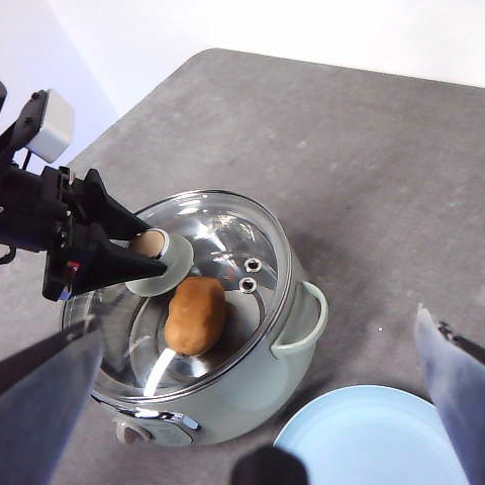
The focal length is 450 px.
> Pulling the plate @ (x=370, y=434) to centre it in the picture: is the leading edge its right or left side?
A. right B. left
B
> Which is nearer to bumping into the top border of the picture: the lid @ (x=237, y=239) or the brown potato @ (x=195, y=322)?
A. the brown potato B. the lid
B
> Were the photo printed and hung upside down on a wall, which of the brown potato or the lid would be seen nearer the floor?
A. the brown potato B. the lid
B
